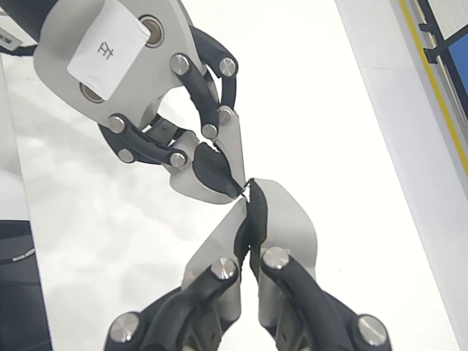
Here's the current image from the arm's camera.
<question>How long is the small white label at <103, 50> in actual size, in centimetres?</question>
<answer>About 4.1 cm.</answer>
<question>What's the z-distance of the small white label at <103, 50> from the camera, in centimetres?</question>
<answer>The camera is 11.3 cm from the small white label at <103, 50>.</answer>
